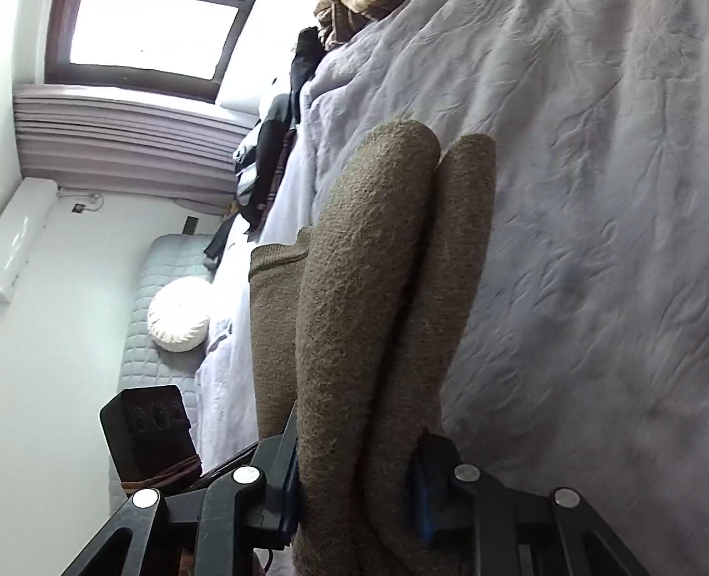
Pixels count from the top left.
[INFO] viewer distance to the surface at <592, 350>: 5 inches
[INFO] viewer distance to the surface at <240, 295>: 36 inches
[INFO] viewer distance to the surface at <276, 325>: 7 inches
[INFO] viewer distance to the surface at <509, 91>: 7 inches
